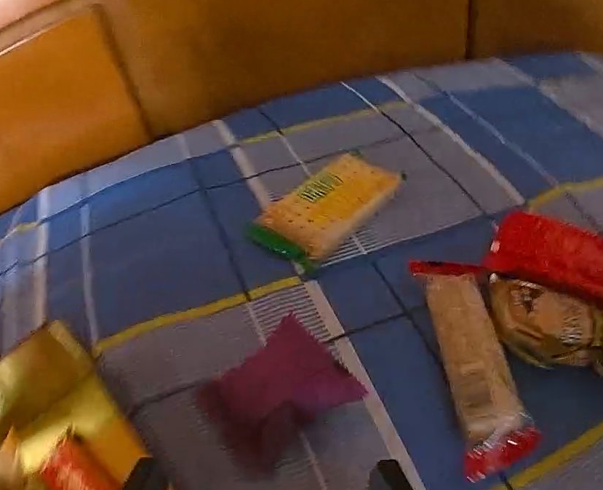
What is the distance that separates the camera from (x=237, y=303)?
257mm

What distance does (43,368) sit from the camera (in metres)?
0.199

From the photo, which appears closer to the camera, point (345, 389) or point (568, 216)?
point (345, 389)

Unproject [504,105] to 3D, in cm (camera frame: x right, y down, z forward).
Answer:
(20.2, -14.9, 40.4)

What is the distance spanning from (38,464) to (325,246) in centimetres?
20.9

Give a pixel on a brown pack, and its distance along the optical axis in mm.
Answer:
(561, 319), 195 mm

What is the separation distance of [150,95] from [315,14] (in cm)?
18.1

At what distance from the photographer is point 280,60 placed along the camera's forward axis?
0.434m

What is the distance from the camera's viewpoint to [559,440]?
18.2 cm

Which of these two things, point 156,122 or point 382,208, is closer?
point 382,208

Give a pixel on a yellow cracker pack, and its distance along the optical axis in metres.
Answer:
(332, 206), 0.286 metres

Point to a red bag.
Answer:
[568,264]

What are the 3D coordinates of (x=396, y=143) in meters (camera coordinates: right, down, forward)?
(0.078, -0.086, 0.360)

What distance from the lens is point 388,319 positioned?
0.243 m

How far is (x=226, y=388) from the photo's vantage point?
0.638 feet

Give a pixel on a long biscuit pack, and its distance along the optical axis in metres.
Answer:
[477, 366], 0.192 metres

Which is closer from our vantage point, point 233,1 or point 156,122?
point 233,1

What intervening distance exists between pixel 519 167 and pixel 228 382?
0.285m

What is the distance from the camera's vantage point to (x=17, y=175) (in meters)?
0.383

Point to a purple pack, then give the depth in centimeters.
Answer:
(281, 388), 18.3 centimeters

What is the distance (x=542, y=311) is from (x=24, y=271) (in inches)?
13.68

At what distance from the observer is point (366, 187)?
29.8 cm
